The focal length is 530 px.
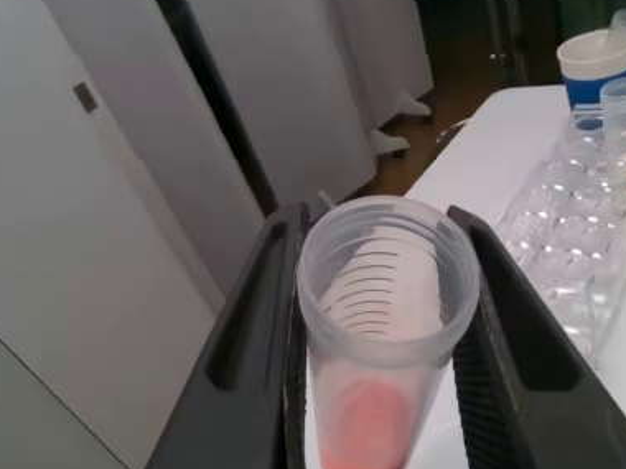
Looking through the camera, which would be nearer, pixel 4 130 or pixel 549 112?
pixel 549 112

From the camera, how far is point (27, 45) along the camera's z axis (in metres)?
0.79

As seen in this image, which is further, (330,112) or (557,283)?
(330,112)

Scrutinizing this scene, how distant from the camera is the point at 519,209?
41.1 centimetres

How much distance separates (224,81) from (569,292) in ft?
4.54

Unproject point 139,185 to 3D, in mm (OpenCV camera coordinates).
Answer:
(-298, -85, 922)

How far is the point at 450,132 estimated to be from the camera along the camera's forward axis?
6.958 feet

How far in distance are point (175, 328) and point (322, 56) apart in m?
1.04

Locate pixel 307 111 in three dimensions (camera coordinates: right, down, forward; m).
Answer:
(-0.017, -0.404, 1.752)

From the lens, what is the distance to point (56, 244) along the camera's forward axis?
945mm

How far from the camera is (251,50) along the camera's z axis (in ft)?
5.17

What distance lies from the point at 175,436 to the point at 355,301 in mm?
62

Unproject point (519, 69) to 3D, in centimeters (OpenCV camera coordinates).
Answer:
(52.9, -42.1, 135.3)

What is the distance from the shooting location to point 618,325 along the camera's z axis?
0.38 meters

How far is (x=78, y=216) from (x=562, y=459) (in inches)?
37.93

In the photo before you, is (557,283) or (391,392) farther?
(557,283)

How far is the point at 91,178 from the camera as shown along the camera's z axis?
2.924 feet

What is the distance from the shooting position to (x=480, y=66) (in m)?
2.56

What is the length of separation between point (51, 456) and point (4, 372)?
0.23m

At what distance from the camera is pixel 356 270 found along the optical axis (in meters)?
0.12

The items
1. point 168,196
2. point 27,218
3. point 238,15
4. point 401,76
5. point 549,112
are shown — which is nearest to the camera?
point 549,112

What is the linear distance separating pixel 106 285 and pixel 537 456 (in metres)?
1.02

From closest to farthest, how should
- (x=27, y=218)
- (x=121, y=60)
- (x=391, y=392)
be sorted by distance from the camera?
(x=391, y=392) < (x=27, y=218) < (x=121, y=60)
